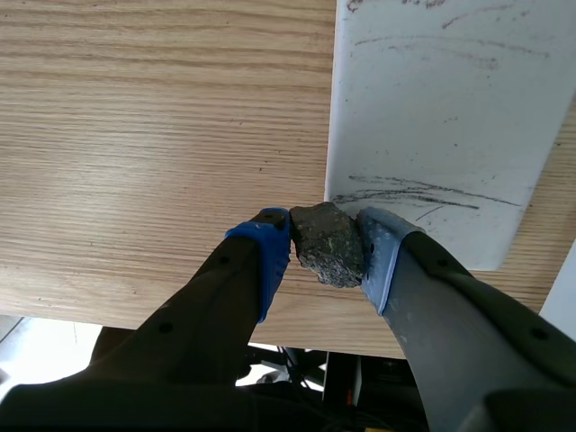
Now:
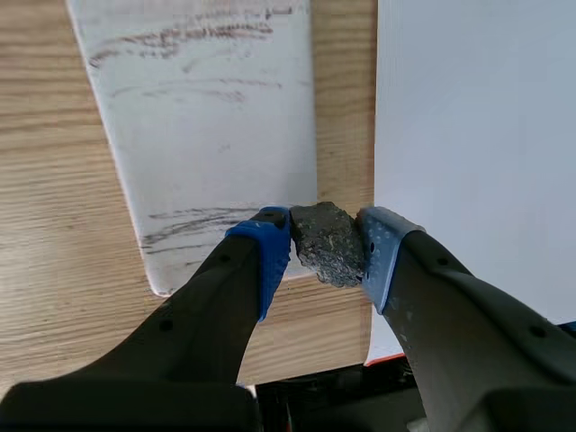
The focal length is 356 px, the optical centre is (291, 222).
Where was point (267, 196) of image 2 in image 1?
[476, 178]
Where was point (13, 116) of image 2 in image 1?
[243, 52]
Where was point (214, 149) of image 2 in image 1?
[440, 119]
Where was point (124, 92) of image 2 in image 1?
[370, 41]
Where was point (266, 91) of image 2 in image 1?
[528, 61]
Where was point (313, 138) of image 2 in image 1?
[558, 124]
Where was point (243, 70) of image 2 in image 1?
[511, 32]
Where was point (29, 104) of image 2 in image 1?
[260, 42]
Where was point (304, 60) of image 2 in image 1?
out of view
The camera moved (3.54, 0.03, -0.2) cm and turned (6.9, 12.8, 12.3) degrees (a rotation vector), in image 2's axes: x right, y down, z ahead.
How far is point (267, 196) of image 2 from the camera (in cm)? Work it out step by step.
In image 1: (476, 178)
Lens distortion: small
Corrected for the turn = (476, 178) rotated by (-6.9, -12.8, -12.3) degrees = (375, 196)
Shift in x = 375 − 267 = 108 px
Pixels from centre = 375 − 291 = 84 px
Depth = (focal length × move right − pixels from centre × move ahead) / shift = (356 × 3.54 − 84 × (-0.2)) / 108 = (1260.24 − (-16.8)) / 108 = 1277.04 / 108 = 11.8 cm
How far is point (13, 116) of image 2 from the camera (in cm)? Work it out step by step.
In image 1: (243, 52)
Lens distortion: small
Corrected for the turn = (243, 52) rotated by (-6.9, -12.8, -12.3) degrees = (131, 115)
Shift in x = 131 − 13 = 118 px
Pixels from centre = 131 − 291 = -160 px
Depth = (focal length × move right − pixels from centre × move ahead) / shift = (356 × 3.54 − (-160) × (-0.2)) / 118 = (1260.24 − 32) / 118 = 1228.24 / 118 = 10.4 cm
